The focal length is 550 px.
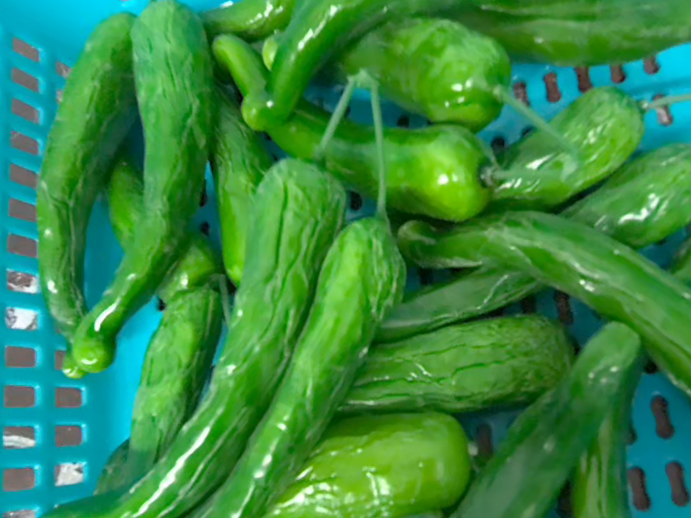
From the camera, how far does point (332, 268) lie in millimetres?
129

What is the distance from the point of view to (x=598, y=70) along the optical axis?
0.162m

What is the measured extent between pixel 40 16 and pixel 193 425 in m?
0.150

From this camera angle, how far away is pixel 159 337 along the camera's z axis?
6.16 inches

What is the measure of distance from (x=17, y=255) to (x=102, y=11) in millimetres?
87

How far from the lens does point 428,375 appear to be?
0.433ft

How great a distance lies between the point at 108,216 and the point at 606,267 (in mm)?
153

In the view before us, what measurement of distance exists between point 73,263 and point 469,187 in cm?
12.1

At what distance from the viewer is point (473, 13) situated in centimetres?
16.0

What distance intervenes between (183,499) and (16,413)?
6.9 centimetres

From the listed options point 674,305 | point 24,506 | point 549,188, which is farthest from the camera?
point 24,506

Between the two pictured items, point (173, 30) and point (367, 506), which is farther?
point (173, 30)

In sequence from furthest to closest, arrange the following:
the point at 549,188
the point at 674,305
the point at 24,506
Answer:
the point at 24,506 > the point at 549,188 > the point at 674,305

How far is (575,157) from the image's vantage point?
0.440ft

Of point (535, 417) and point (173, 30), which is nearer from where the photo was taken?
point (535, 417)

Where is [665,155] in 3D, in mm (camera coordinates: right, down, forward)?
(78, -23, 129)

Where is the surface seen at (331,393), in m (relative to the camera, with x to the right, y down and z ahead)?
(-0.003, 0.029, 0.124)

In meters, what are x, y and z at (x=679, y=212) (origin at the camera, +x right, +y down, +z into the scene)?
(0.080, -0.010, 0.126)

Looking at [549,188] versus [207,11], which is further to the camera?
[207,11]

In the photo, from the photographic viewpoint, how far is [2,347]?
0.168 m

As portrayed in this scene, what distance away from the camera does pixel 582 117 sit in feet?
0.442

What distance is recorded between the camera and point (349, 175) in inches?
6.04

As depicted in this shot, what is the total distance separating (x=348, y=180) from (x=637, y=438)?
0.099m
